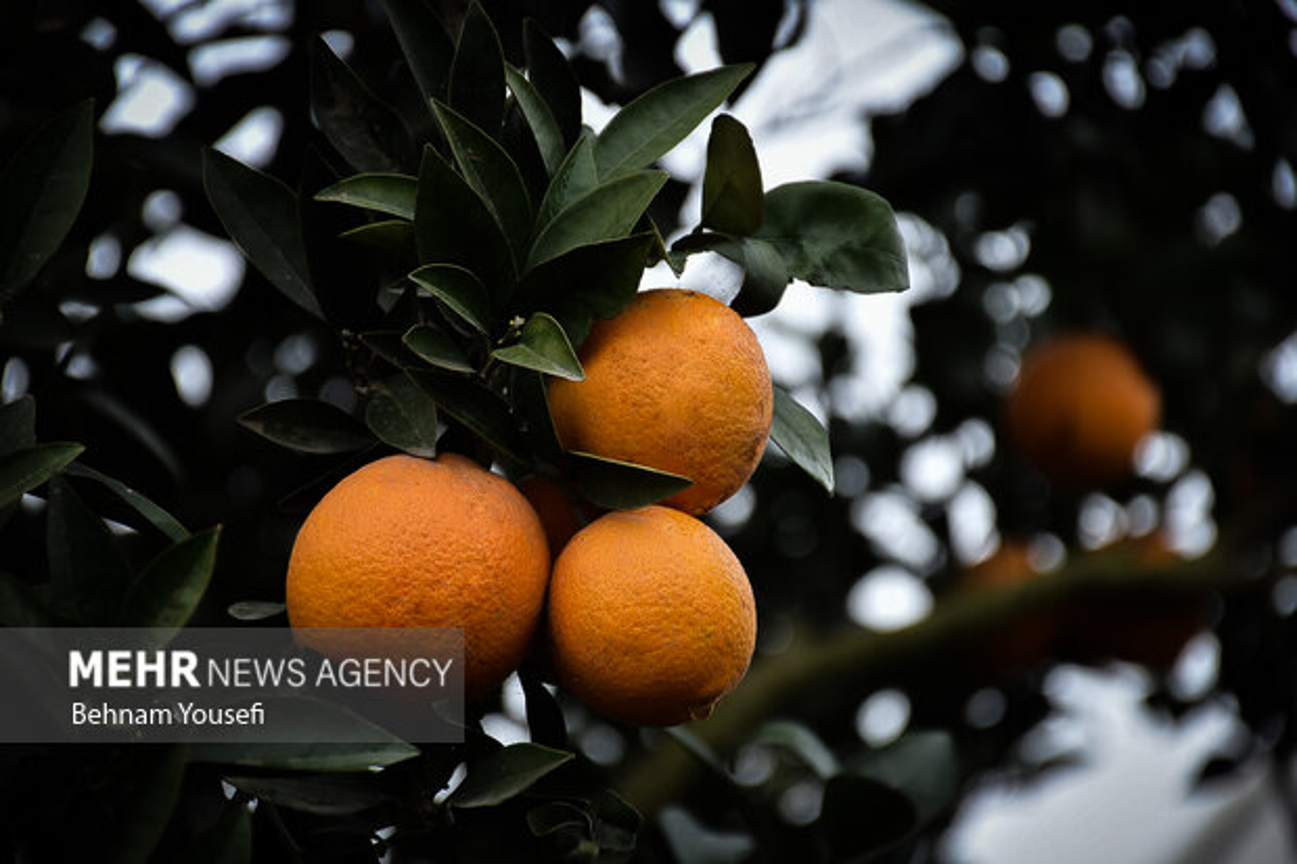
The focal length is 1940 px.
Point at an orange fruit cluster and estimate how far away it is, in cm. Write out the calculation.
Pixel: (542, 549)
Edges: (296, 624), (768, 432)
Apparent span = sqrt((768 - 296)^2 + (624 - 432)^2) = 510 px
Actual span ≈ 15.2 cm
Depth = focal length * actual span / apparent span = 1940 * 15.2 / 510 = 57.8 cm
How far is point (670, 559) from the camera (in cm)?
57.5
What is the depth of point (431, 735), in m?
0.61
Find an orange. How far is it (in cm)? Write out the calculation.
Pixel: (425, 559)
Edges: (300, 532), (544, 586)
Apparent span = sqrt((544 - 300)^2 + (586 - 532)^2) = 250 px
Actual span ≈ 7.4 cm
Depth = focal length * actual span / apparent span = 1940 * 7.4 / 250 = 57.4 cm
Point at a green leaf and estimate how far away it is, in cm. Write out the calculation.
Pixel: (262, 224)
Edges: (212, 149), (323, 316)
Apparent span = sqrt((323 - 212)^2 + (316 - 149)^2) = 201 px
Actual span ≈ 6.5 cm
Depth = focal length * actual span / apparent span = 1940 * 6.5 / 201 = 62.7 cm
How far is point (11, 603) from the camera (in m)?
0.55
